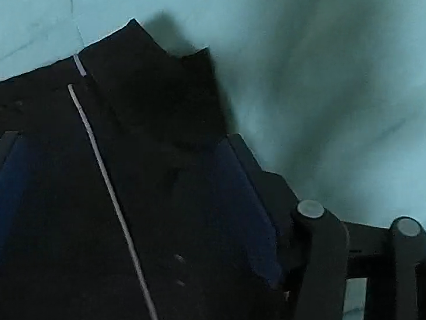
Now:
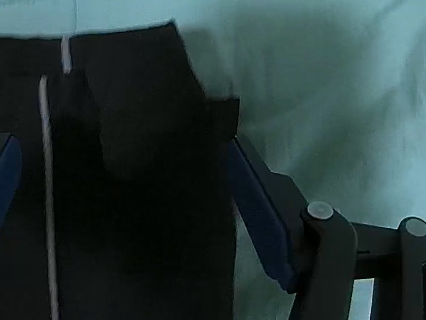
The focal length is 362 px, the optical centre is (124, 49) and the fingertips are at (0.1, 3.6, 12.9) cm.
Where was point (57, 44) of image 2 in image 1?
[72, 60]
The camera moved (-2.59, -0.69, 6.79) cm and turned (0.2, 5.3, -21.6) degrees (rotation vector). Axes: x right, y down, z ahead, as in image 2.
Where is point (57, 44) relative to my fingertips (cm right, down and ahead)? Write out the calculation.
Match in image 1: (72, 60)
Lens distortion: small
Without the rotation = (72, 60) rotated by (-0.2, -5.3, 21.6) degrees = (37, 35)
Disparity in x = 37 - 57 = -20 px
Pixels from centre = 37 - 124 = -87 px
Depth = (focal length × move right - pixels from centre × move ahead) / disparity = (362 × (-2.59) - (-87) × 6.79) / (-20) = (-937.58 - (-590.73)) / (-20) = -346.85 / (-20) = 17.3 cm
Right of the camera = (x - centre x) × depth / focal length = (57 - 124) × 17.3 / 362 = -3.2 cm
Down from the camera = (y - centre y) × depth / focal length = (44 - 49) × 17.3 / 362 = -0.2 cm
From the fingertips = (right, down, depth) - fingertips = (-3.2, -0.2, 17.3) - (0.1, 3.6, 12.9) = (-3.3, -3.8, 4.4) cm
Between the fingers? no
